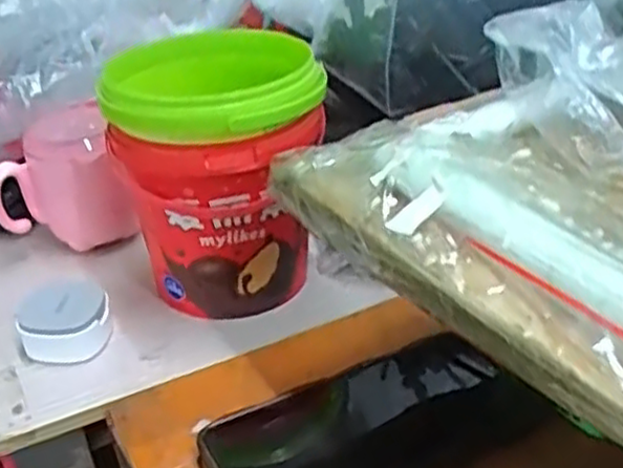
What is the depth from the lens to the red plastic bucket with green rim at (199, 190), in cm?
50.7
